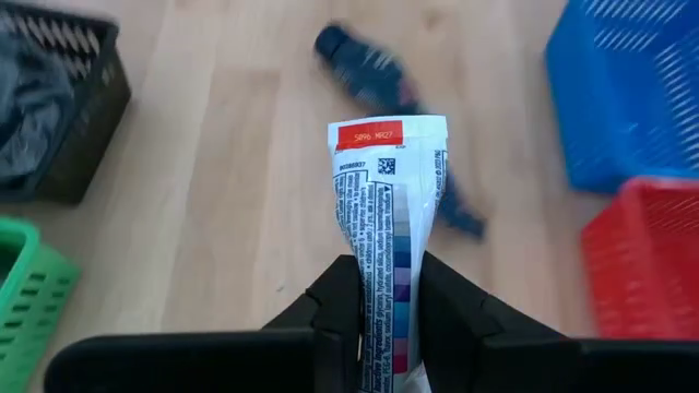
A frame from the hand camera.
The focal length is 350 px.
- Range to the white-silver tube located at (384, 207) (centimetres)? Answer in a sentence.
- Along the camera's viewing axis, the white-silver tube located at (384, 207) is 8.9 cm out.
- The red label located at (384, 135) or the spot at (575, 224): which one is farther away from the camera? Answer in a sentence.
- Of the red label located at (384, 135) and the spot at (575, 224), the one with the larger depth is the spot at (575, 224).
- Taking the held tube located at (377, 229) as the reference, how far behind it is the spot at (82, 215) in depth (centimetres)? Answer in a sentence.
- How much farther the spot at (82, 215) is than the held tube located at (377, 229) from the camera: 12.4 cm.
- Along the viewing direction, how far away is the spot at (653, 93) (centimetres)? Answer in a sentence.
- The estimated depth of the spot at (653, 93) from the camera is 27.2 cm.
